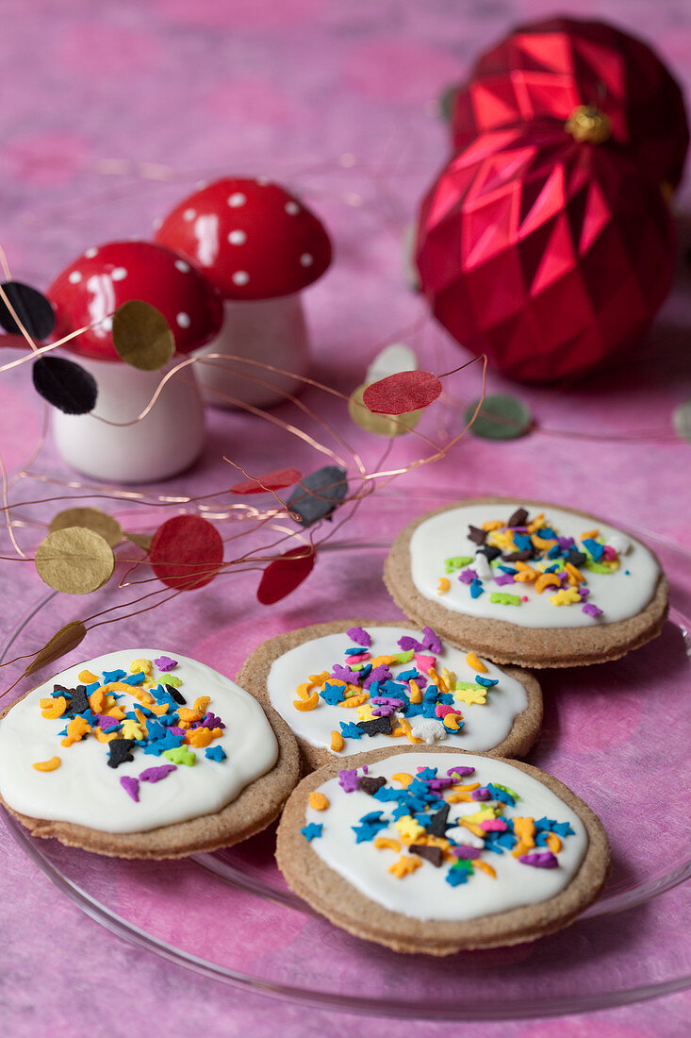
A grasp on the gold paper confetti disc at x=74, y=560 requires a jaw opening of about 1.9 cm.
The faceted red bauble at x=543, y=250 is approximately 7.4 cm in width.
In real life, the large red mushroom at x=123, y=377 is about 6.7 cm long.
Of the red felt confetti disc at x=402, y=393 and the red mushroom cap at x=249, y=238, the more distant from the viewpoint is the red mushroom cap.
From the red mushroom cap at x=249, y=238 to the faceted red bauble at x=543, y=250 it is 8.8 cm.
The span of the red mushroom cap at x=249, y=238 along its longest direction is 5.1 cm.
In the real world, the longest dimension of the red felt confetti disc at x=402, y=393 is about 1.9 cm.
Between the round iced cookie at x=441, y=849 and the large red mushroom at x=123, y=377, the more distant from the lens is the large red mushroom.
